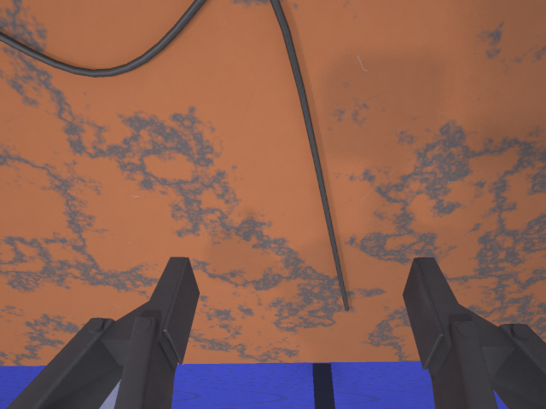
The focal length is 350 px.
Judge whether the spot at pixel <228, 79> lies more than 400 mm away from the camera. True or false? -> false
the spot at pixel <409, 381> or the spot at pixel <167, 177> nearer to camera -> The spot at pixel <167, 177> is closest.
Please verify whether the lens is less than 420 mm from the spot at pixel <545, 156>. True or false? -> true
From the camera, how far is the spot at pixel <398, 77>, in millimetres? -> Roughly 190 mm.
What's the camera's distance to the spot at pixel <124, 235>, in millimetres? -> The spot at pixel <124, 235> sits about 276 mm away.
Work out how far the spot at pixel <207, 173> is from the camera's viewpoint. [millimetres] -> Roughly 234 mm.
